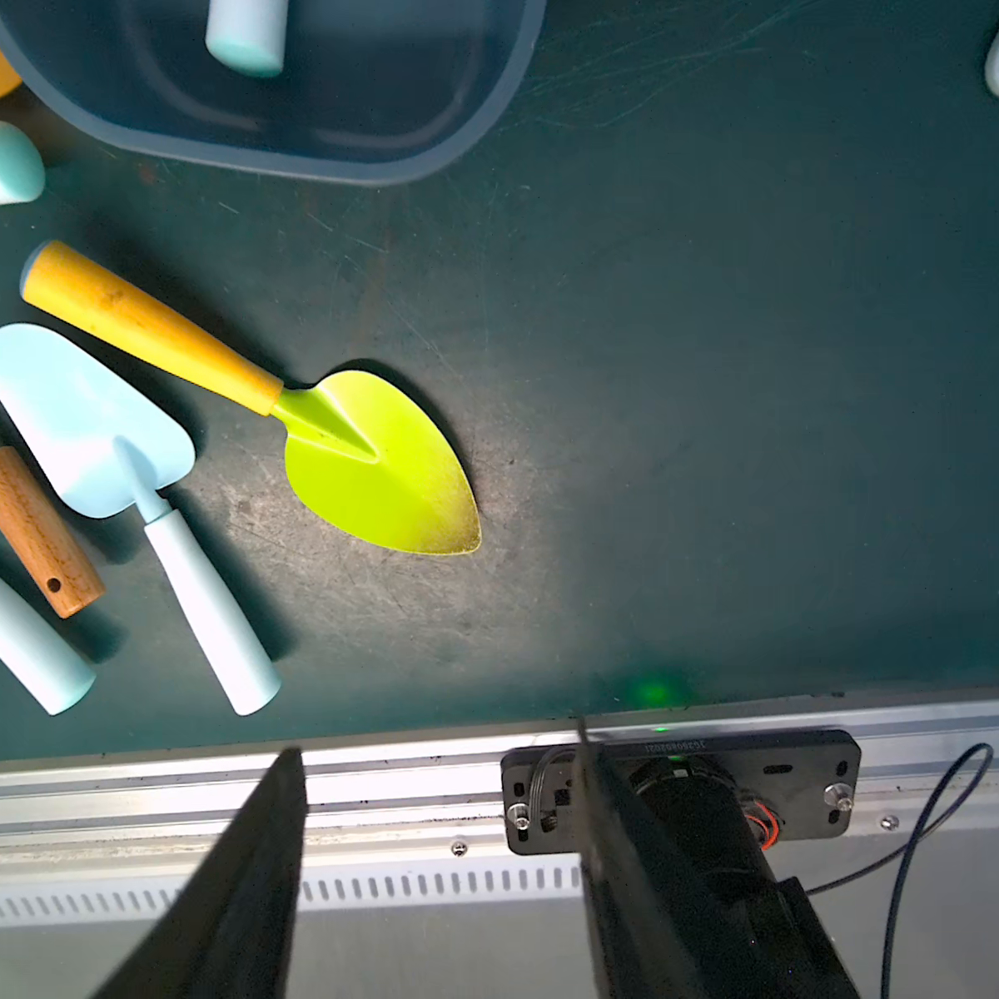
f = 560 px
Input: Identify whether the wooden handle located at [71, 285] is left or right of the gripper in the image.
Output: left
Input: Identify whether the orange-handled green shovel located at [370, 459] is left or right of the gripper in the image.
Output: left
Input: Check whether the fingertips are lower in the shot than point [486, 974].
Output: no
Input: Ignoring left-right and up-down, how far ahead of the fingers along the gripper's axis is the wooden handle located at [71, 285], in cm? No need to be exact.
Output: 16 centimetres
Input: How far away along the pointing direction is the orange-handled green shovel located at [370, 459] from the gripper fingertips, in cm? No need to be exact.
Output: 18 centimetres
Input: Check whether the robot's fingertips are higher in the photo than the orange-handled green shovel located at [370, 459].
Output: no
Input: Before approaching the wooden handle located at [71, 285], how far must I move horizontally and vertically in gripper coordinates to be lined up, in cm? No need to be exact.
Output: 14 centimetres left / 5 centimetres up
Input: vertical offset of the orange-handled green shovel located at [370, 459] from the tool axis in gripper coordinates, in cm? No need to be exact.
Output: 3 centimetres down
